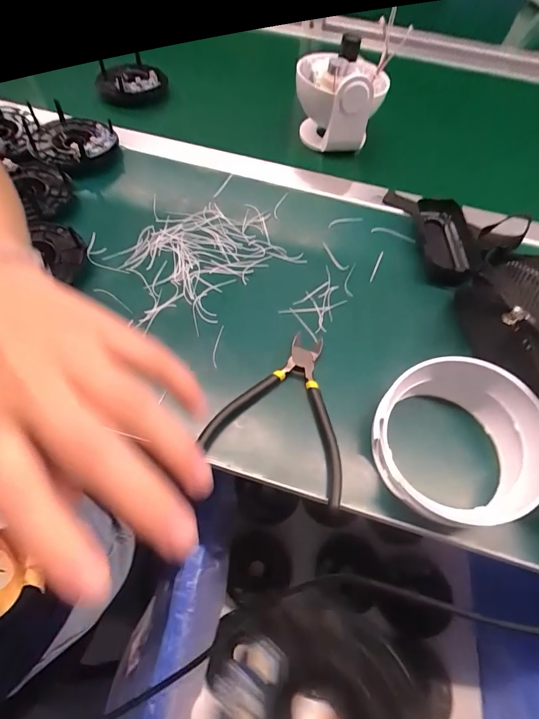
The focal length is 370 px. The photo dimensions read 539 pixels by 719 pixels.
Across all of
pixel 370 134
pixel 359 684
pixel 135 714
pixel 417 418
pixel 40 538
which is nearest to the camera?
pixel 40 538

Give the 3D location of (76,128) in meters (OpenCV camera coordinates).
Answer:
(-0.240, -0.288, 0.461)

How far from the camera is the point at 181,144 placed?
0.507 m

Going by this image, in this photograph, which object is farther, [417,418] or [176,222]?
[176,222]

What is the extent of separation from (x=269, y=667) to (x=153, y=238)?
0.383 meters

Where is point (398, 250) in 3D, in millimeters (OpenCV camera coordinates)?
(141, -118, 403)

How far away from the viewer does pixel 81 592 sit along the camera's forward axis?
0.365 feet

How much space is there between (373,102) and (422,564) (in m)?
0.645

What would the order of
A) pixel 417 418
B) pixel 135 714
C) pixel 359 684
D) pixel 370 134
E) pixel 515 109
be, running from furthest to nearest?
pixel 515 109 > pixel 370 134 > pixel 135 714 > pixel 417 418 > pixel 359 684

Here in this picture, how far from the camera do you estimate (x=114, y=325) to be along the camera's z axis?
0.156 meters

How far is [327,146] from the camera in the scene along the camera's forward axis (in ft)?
1.679

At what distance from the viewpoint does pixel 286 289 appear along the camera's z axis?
0.382 meters

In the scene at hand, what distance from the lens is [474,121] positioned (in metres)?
0.682

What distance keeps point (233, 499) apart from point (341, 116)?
21.16 inches

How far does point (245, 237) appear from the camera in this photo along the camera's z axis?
0.413 meters

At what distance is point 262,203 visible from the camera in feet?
1.530

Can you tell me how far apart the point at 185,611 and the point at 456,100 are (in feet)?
2.680

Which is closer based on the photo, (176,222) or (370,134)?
(176,222)

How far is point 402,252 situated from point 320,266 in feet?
0.300

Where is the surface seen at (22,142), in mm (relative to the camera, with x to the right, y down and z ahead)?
(-305, -268, 457)

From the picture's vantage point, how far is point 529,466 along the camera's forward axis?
27.6 centimetres

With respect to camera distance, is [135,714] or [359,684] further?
[135,714]

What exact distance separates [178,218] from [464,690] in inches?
27.35
